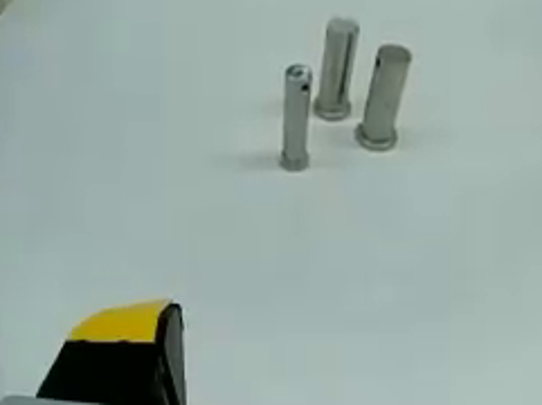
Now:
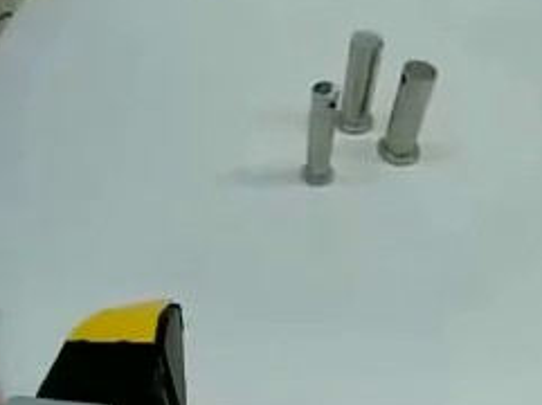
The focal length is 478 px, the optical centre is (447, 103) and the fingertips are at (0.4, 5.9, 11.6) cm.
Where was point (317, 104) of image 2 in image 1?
[291, 88]
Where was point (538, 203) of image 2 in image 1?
[519, 190]
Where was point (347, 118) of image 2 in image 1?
[324, 104]
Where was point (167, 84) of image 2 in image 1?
[152, 75]
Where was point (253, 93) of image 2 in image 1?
[237, 85]
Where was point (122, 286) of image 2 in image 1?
[113, 281]
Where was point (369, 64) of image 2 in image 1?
[346, 49]
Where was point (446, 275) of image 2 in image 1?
[423, 260]
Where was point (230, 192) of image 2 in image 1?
[210, 179]
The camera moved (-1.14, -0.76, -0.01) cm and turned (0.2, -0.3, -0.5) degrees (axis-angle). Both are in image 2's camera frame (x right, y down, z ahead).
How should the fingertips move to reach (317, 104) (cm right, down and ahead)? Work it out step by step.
Match in image 1: (291, 88)
Lens distortion: too large to triangulate
Depth: about 23.4 cm
Right of the camera = (x - centre x) * depth / focal length = (317 - 447) * 23.4 / 478 = -6.4 cm
Down from the camera = (y - centre y) * depth / focal length = (104 - 103) * 23.4 / 478 = 0.0 cm
From the fingertips = (right, down, depth) - fingertips = (-6.4, 0.0, 23.4) - (0.4, 5.9, 11.6) = (-6.8, -5.9, 11.8) cm
If I closed now, would that point be between the fingertips? no
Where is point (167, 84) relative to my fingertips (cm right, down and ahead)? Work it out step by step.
Match in image 1: (152, 75)
Lens distortion: too large to triangulate
Depth: about 28.7 cm
Right of the camera: about -19.2 cm
Down from the camera: about -1.3 cm
From the fingertips = (right, down, depth) - fingertips = (-19.2, -1.3, 28.7) - (0.4, 5.9, 11.6) = (-19.6, -7.2, 17.1) cm
If I closed now, would that point be between the fingertips? no
